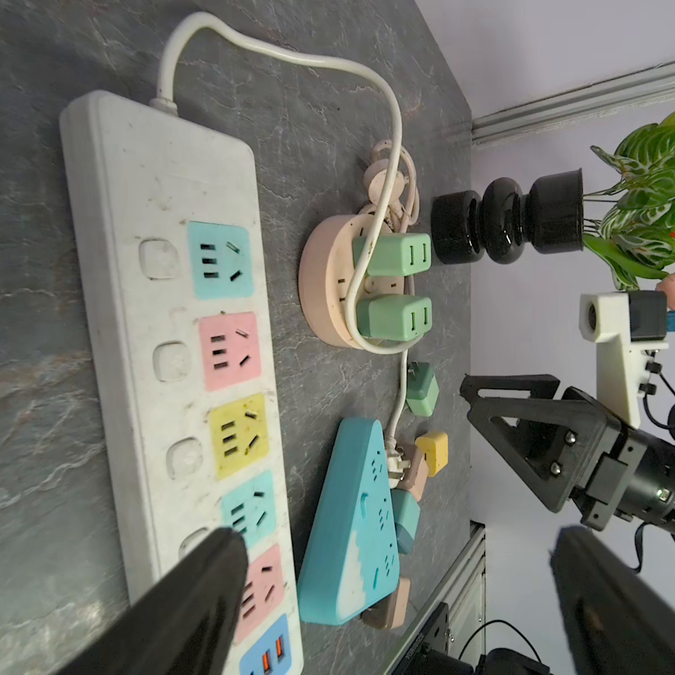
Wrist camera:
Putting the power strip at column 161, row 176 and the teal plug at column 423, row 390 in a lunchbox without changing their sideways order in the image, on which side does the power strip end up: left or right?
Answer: left
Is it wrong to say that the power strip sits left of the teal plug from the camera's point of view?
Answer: no
